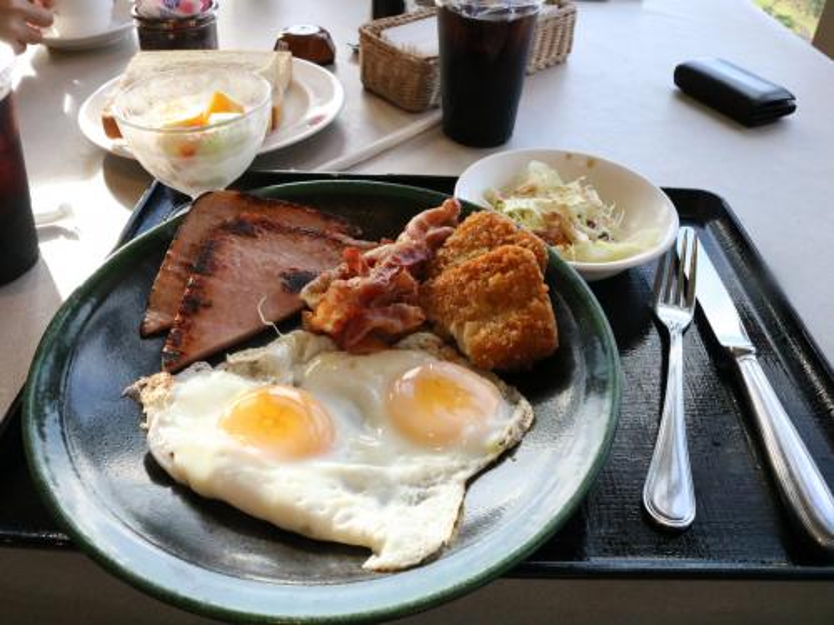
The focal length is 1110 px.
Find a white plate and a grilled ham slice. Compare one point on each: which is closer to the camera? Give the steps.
White plate: pixel (296, 109), depth: about 80.0 cm
Grilled ham slice: pixel (199, 232), depth: about 58.4 cm
Comparison: 58.4 < 80.0
Answer: grilled ham slice
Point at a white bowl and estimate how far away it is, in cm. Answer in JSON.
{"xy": [606, 185], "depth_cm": 69.0}
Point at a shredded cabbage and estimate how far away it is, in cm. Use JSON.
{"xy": [569, 215], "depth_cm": 65.6}
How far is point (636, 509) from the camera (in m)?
0.507
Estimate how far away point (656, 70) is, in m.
0.927
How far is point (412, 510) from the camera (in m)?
0.485
